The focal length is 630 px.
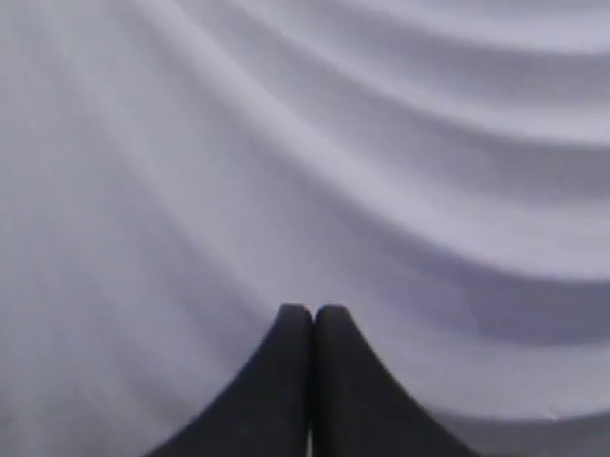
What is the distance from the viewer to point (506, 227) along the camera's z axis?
3.950 feet

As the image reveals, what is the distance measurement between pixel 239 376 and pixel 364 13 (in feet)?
3.50

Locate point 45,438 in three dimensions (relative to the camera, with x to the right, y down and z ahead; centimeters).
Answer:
(-54.7, 44.1, 136.3)

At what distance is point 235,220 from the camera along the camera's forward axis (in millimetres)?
1196

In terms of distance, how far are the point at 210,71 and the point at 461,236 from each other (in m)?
0.56

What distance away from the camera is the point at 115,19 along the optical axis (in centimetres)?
110.4

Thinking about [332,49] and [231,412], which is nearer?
[231,412]

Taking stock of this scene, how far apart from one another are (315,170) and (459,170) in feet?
0.88

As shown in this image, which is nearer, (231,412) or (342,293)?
(231,412)

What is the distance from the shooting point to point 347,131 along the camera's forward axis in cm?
115.0

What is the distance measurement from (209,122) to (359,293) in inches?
17.08

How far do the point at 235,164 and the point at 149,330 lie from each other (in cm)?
38.6

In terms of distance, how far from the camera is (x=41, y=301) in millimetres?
1295

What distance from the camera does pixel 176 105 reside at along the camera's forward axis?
1.14 metres

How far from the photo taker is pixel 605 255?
120.8 centimetres

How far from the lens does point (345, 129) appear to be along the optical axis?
1.15 metres

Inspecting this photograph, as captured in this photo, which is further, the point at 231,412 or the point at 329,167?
the point at 329,167

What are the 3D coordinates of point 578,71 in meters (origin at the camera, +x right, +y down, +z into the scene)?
(0.478, -0.276, 1.104)

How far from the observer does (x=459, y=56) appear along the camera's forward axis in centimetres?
109.4

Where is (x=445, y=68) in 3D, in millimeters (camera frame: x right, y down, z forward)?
(247, -282, 1104)

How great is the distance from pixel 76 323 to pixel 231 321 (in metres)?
0.33
